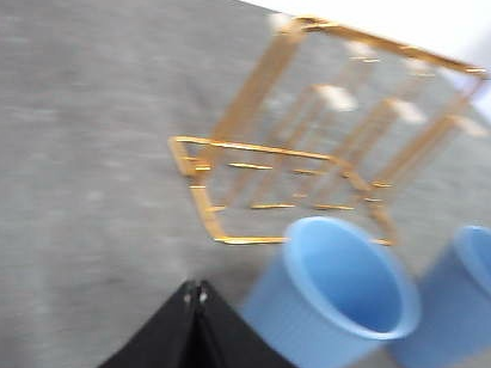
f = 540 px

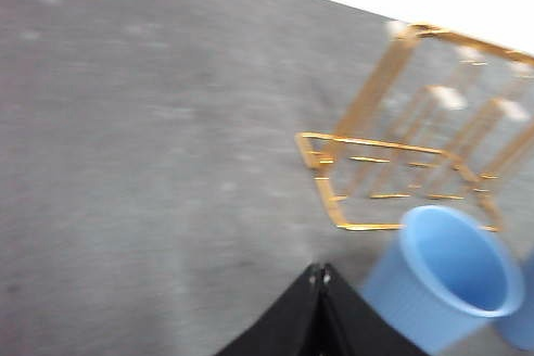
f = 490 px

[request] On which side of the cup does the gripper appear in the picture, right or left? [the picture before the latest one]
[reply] Left.
